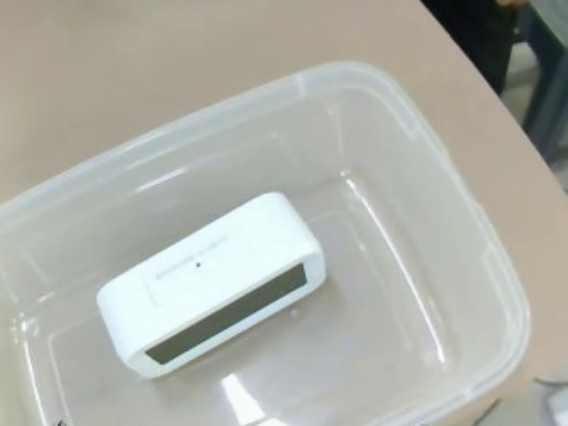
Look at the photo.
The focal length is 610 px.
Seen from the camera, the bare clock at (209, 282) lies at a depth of 34.7cm.
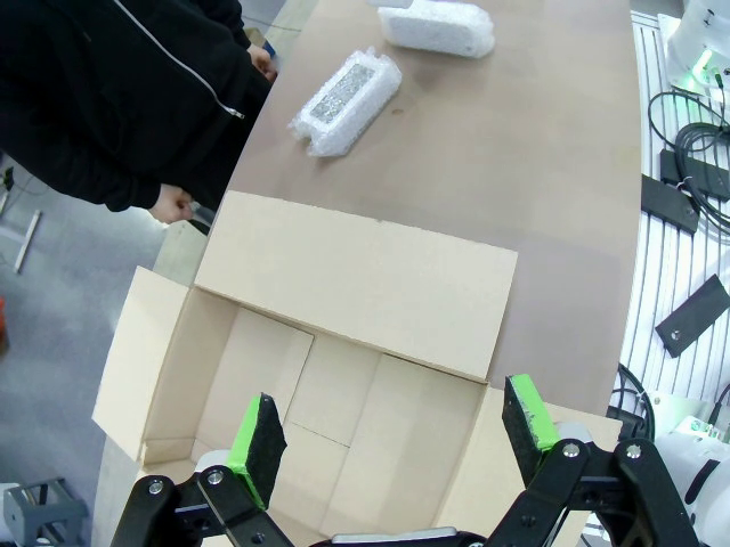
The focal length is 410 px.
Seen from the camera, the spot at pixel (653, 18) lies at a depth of 63.6cm.
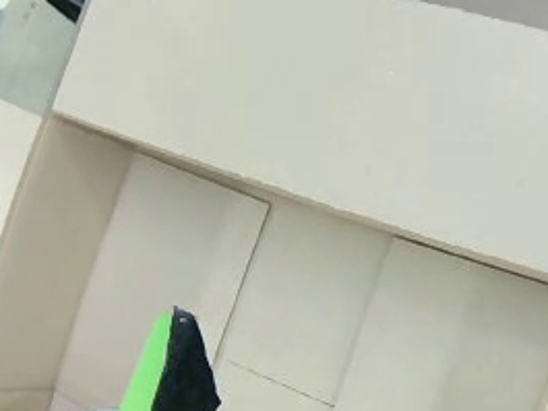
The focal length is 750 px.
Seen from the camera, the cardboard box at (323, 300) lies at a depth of 50.0cm.
